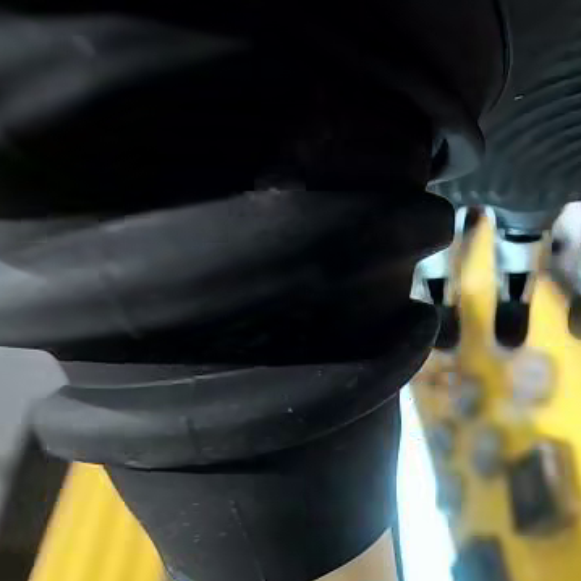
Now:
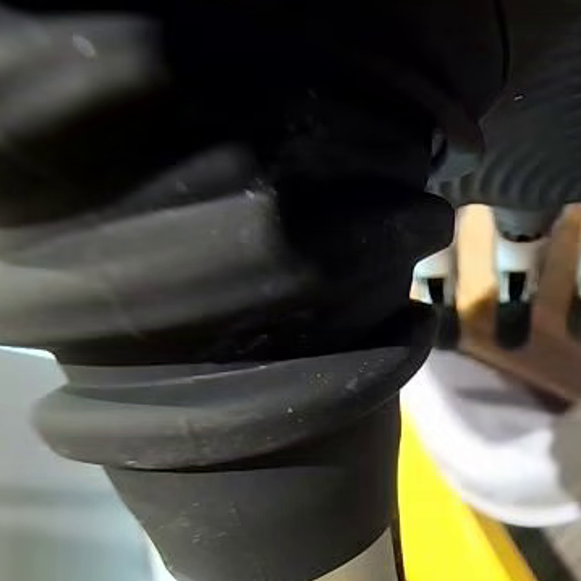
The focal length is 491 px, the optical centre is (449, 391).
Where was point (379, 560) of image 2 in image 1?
on the gripper
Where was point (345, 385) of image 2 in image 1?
on the gripper
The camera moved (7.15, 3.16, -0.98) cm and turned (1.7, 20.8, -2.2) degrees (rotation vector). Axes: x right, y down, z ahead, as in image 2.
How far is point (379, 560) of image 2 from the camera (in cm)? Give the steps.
Match in image 1: it moves with the camera, so can't triangulate
Depth ≈ 10.8 cm
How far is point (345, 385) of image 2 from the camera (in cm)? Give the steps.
Match in image 1: it moves with the camera, so can't triangulate
Depth ≈ 6.6 cm
